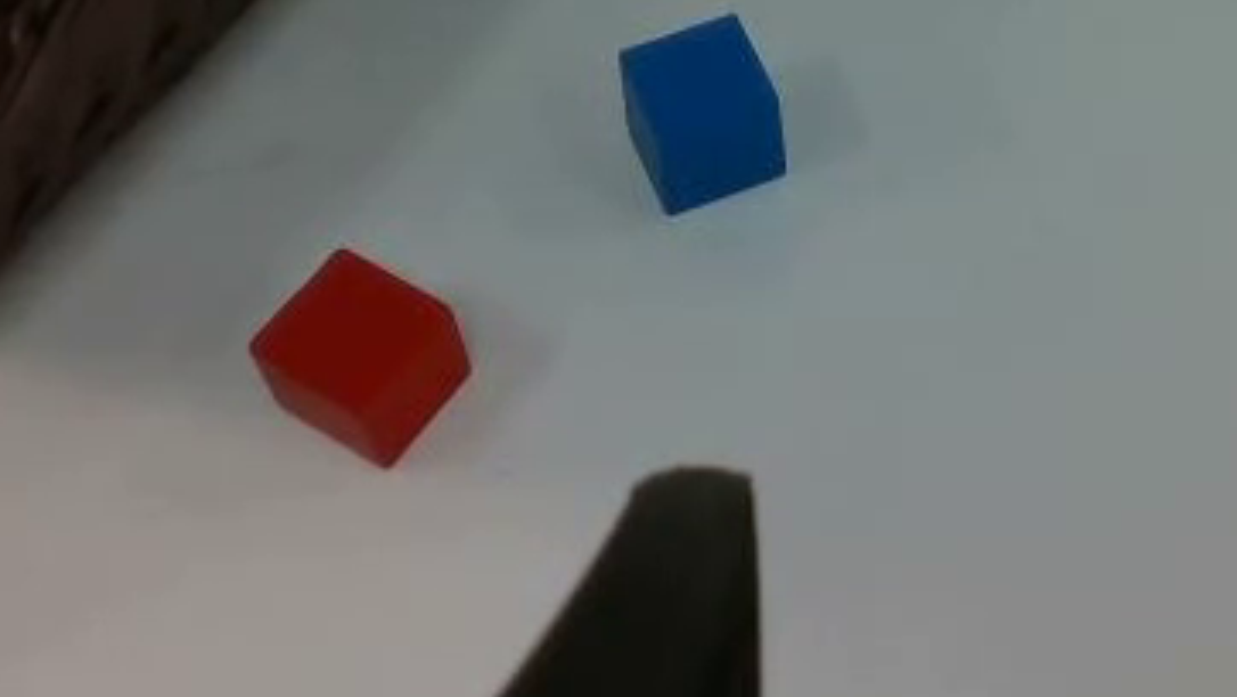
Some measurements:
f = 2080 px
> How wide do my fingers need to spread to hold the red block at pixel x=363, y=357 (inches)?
I'd estimate 1.4 in.
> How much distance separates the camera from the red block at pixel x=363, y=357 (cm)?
Maybe 42.1 cm.
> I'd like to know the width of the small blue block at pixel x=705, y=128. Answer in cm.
Around 3.5 cm, I'd say.
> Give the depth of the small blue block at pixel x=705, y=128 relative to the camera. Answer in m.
The depth is 0.456 m.
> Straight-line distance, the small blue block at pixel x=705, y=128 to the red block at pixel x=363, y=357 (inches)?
Around 3.4 in, point to point.
